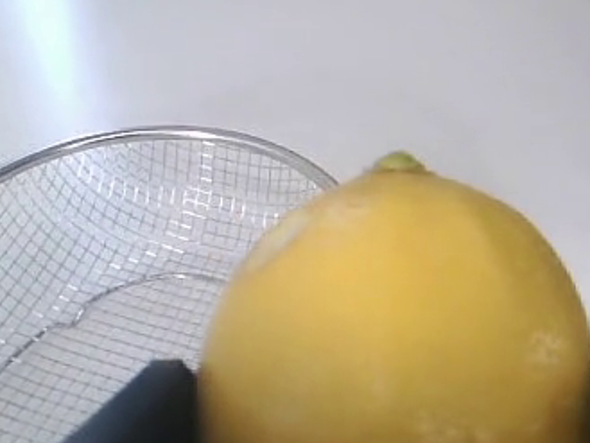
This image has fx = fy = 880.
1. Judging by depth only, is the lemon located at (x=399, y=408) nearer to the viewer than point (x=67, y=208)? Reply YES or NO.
YES
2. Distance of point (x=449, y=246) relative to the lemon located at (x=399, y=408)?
2.1 cm
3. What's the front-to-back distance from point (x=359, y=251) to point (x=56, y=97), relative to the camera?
46.4 cm
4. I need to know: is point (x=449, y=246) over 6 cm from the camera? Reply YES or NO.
YES
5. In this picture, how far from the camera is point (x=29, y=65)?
59.8 cm
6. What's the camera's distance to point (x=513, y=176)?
50.3 cm
